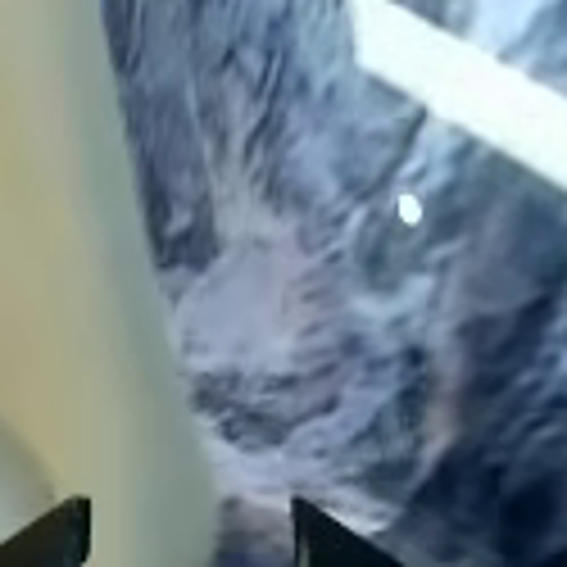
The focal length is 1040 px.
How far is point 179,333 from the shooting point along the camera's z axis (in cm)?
20.9

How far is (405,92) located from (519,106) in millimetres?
18

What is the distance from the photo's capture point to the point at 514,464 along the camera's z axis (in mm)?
155

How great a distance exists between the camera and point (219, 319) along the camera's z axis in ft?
0.647

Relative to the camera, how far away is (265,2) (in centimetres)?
16.6

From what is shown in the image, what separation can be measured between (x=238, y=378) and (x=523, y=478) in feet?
0.205

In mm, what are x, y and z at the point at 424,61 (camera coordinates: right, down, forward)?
(18, -29, 147)

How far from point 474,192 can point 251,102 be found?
0.145 ft

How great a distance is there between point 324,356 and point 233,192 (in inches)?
1.28

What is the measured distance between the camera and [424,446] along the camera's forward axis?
0.167m

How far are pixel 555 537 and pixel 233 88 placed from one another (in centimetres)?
8.6

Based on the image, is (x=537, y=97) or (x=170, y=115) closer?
(x=537, y=97)

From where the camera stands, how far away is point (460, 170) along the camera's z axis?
0.148m

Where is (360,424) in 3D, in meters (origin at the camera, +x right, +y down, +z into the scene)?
(0.013, 0.024, 0.177)

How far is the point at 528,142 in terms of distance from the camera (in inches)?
5.47

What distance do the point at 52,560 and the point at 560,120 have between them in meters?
0.085

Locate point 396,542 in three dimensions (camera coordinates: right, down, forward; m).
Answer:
(0.019, 0.044, 0.178)

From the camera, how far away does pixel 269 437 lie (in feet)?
0.645

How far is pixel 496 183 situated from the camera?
144 millimetres
